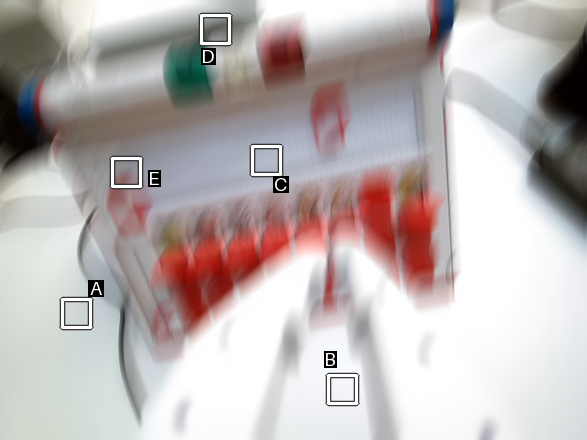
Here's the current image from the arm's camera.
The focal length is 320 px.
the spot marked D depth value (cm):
46.3
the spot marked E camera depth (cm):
26.1
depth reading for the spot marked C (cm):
26.3
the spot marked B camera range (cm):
28.8
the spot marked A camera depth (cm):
35.5
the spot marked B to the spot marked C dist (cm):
21.6
